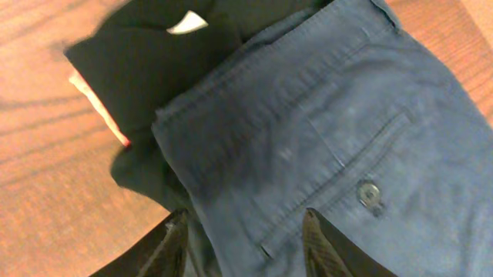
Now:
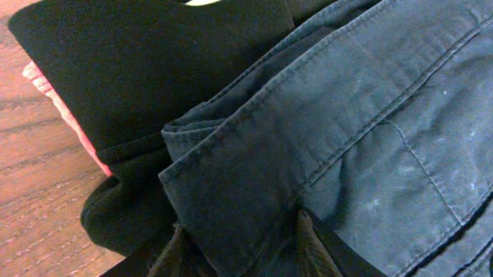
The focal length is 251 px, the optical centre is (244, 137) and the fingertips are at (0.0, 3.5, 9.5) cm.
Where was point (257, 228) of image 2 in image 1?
[208, 162]
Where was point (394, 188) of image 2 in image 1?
[300, 144]
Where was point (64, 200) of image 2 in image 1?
[98, 162]
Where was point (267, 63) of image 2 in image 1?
[221, 69]
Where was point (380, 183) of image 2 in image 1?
[291, 141]
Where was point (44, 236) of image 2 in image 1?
[87, 184]
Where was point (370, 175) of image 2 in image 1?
[284, 135]
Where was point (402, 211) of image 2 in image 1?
[305, 158]
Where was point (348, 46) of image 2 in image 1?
[272, 57]
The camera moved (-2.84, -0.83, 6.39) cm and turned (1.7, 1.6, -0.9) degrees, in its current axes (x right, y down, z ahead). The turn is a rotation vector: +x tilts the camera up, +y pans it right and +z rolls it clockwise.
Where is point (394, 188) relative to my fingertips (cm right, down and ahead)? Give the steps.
Same point in image 1: (300, 144)
Lens distortion: small
Without the rotation = (300, 144) rotated by (-1.7, -1.6, 0.9) degrees = (293, 152)
Parallax in x = 293 - 394 = -101 px
Pixels from centre = 293 - 244 = 49 px
Depth = (focal length * move right - pixels from centre * move ahead) / parallax = (251 * (-2.84) - 49 * 6.39) / (-101) = (-712.84 - 313.11) / (-101) = -1025.95 / (-101) = 10.2 cm
Right of the camera = (x - centre x) * depth / focal length = (394 - 244) * 10.2 / 251 = 6.1 cm
Down from the camera = (y - centre y) * depth / focal length = (188 - 137) * 10.2 / 251 = 2.1 cm
From the fingertips = (right, down, depth) - fingertips = (6.1, 2.1, 10.2) - (0.0, 3.5, 9.5) = (6.1, -1.4, 0.7) cm
If I closed now, would that point be between the fingertips? no
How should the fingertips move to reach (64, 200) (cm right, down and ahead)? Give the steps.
Same point in image 1: (98, 162)
Lens distortion: small
Without the rotation = (98, 162) rotated by (-1.7, -1.6, 0.9) degrees = (88, 168)
Parallax in y = 168 - 200 = -32 px
Pixels from centre = 168 - 137 = 31 px
Depth = (focal length * move down - pixels from centre * move ahead) / parallax = (251 * (-0.83) - 31 * 6.39) / (-32) = (-208.33 - 198.09) / (-32) = -406.42 / (-32) = 12.7 cm
Right of the camera = (x - centre x) * depth / focal length = (64 - 244) * 12.7 / 251 = -9.1 cm
Down from the camera = (y - centre y) * depth / focal length = (200 - 137) * 12.7 / 251 = 3.2 cm
From the fingertips = (right, down, depth) - fingertips = (-9.1, 3.2, 12.7) - (0.0, 3.5, 9.5) = (-9.1, -0.3, 3.2) cm
If I closed now, would that point be between the fingertips? no
